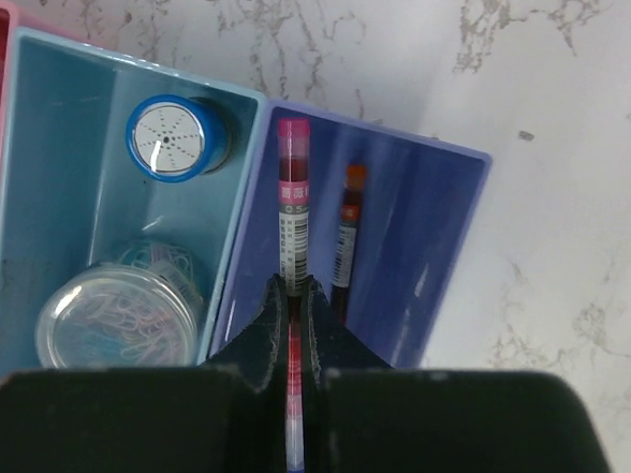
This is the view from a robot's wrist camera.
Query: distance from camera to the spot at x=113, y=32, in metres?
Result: The depth is 0.182 metres.
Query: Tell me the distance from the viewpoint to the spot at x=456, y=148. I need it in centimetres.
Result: Maybe 13.6 centimetres.
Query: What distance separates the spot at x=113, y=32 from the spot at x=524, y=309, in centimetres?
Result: Around 24.5 centimetres.
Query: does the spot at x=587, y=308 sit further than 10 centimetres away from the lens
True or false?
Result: True.
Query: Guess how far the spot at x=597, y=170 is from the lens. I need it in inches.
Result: Maybe 8.3 inches.
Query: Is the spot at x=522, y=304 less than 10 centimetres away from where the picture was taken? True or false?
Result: False.
